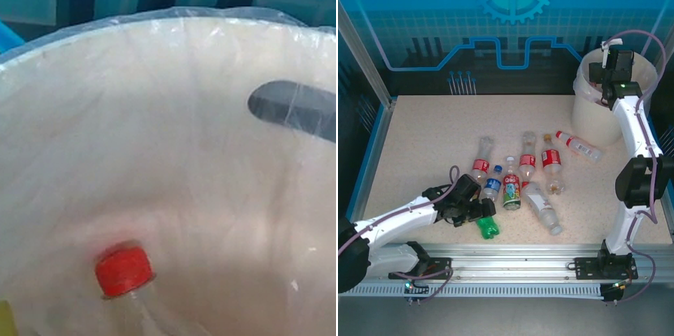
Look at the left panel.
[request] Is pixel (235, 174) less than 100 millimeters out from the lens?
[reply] nope
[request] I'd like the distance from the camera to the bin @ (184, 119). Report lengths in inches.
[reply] 8.8 inches
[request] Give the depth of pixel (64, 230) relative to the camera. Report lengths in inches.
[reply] 9.3 inches
